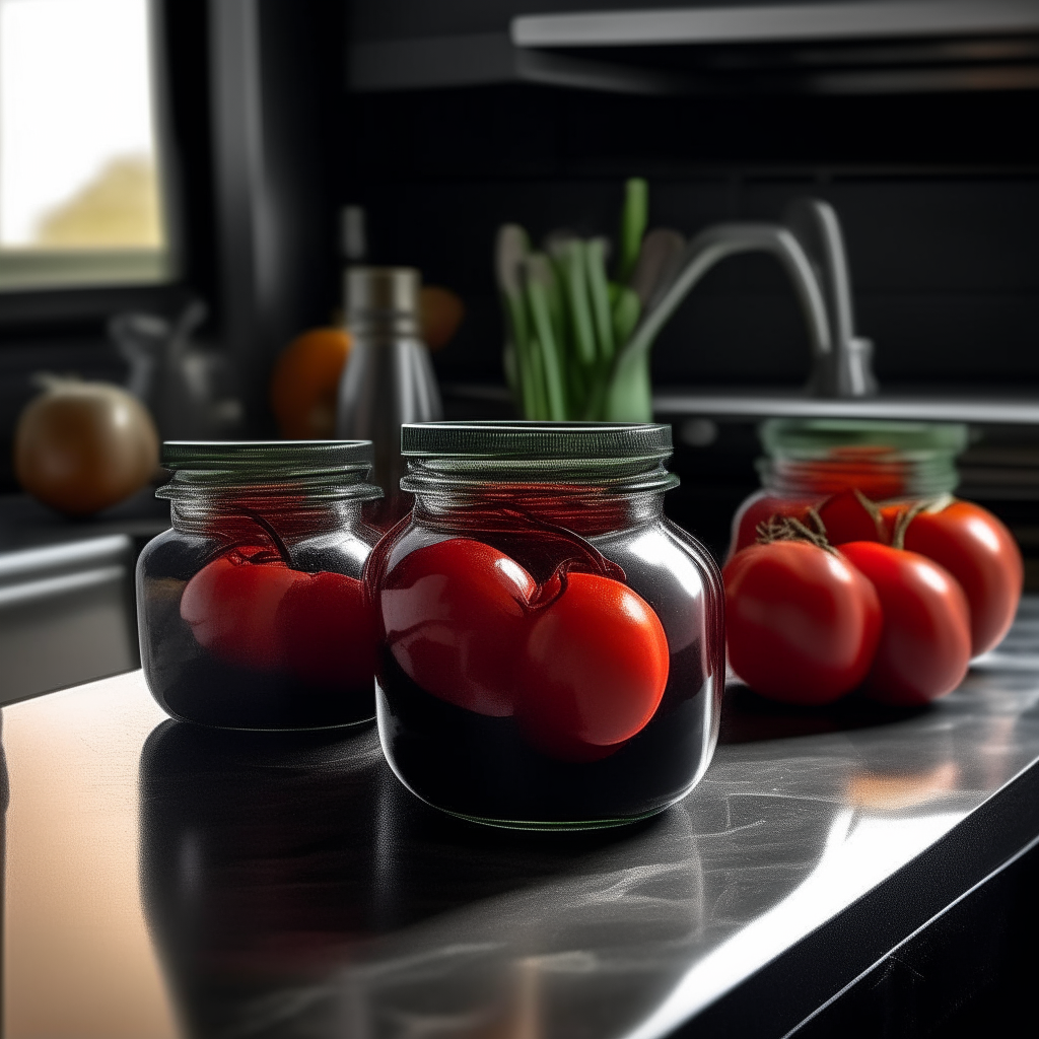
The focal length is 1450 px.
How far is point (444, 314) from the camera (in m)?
2.52
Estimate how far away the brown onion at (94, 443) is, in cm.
185.5
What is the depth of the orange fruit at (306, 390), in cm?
218.0
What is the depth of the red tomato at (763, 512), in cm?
94.9
